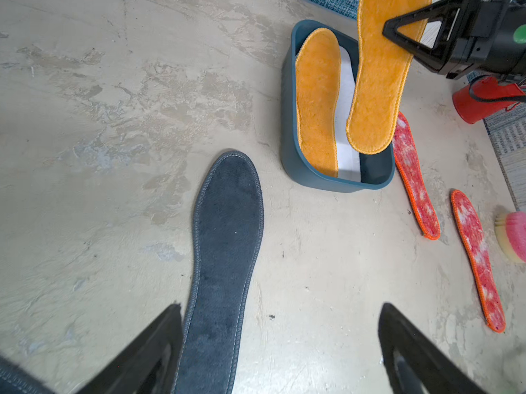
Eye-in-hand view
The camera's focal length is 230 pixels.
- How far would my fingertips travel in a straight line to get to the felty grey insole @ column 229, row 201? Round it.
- 8 inches
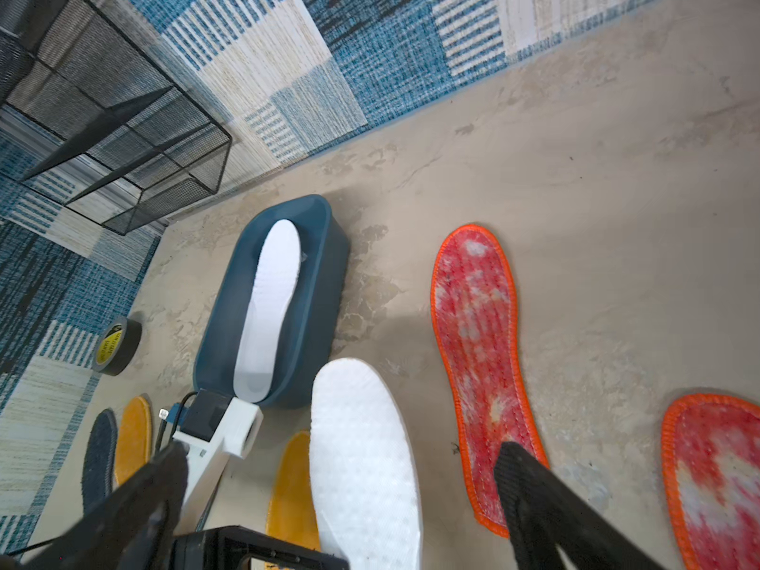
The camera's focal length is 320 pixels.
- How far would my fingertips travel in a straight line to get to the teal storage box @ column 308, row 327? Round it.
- 9 inches
